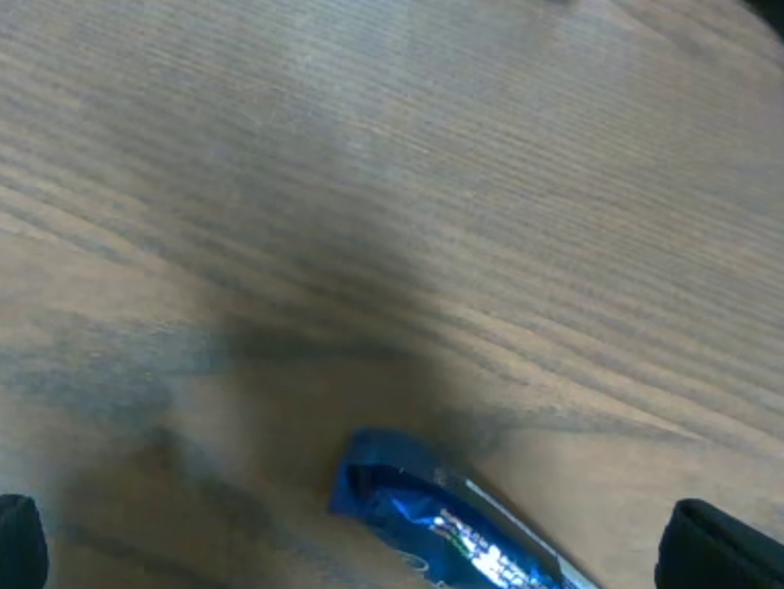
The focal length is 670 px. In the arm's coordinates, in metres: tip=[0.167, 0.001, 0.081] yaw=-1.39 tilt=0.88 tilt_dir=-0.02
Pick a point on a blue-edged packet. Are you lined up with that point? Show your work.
Blue-edged packet: at (509, 583)
Going straight down, the gripper lands at: (254, 553)
Offset right in the image ~ 0.068 m
Offset up in the image ~ -0.007 m
Image right, in the arm's axes = (cos(yaw), sin(yaw)) = (cos(-1.39), sin(-1.39)) = (0.180, -0.984)
Image up, in the arm's axes = (-sin(yaw), cos(yaw)) = (0.984, 0.180)
Move = offset right * image right + offset up * image up = 0.068 * (0.180, -0.984) + (-0.007) * (0.984, 0.180) = (0.005, -0.068) m
New position = tip + move = (0.167, 0.001) + (0.005, -0.068) = (0.172, -0.067) m
Length of the move = sqrt(0.005**2 + (-0.068)**2) = 0.068 m
Lined up (within 0.02 m)? 0.068 >= 0.02, so no
